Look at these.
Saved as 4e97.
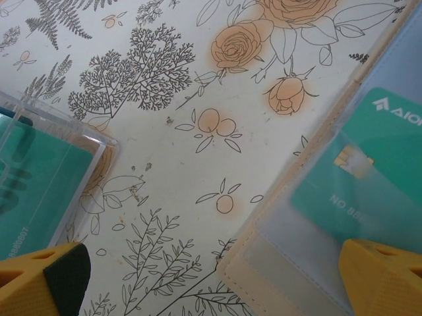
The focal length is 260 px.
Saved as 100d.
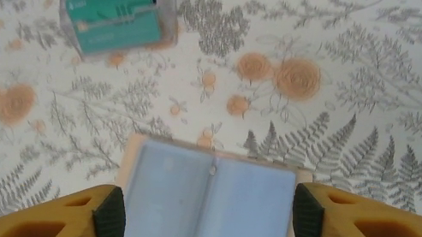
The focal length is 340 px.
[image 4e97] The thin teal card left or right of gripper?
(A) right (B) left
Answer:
A
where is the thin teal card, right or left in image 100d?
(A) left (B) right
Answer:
A
